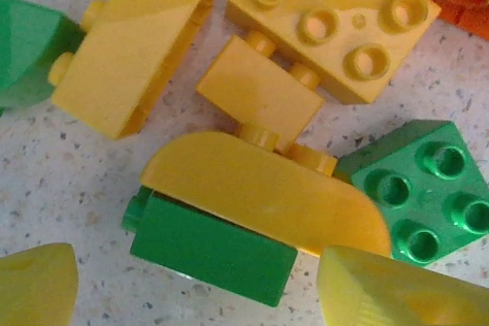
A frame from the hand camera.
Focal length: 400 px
- If the arm must grab whichever item is horizontally nearer the right edge of the image, which does it take, the green four-stud square or the small yellow brick near [258, 88]?
- The green four-stud square.
- Rotate the picture so its right edge becomes the top. Is the green block near [212, 252] now above or below the green four-stud square?
- Below.
- If a horizontal line swept up the image from its bottom edge, which would it touch first, the green block near [212, 252] or the green four-stud square?
- The green block.
